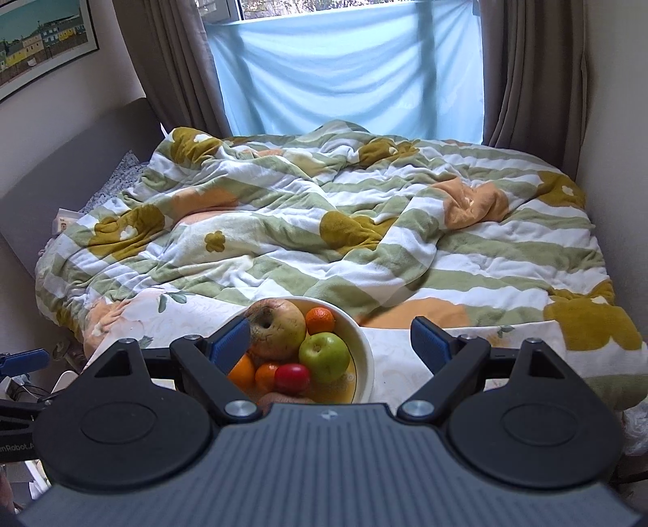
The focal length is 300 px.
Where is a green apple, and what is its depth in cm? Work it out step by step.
Location: (325, 354)
Edge pixels: (308, 369), (343, 340)
Apparent size = √((343 - 308)² + (369 - 340)²) = 45 px
Real size ≈ 4.5 cm
Depth = focal length × real size / apparent size = 300 × 4.5 / 45 = 30.0 cm
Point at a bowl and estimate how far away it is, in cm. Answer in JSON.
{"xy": [347, 330], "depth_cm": 32.9}
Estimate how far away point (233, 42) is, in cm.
122.9
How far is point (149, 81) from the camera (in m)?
1.256
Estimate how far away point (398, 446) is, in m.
0.046
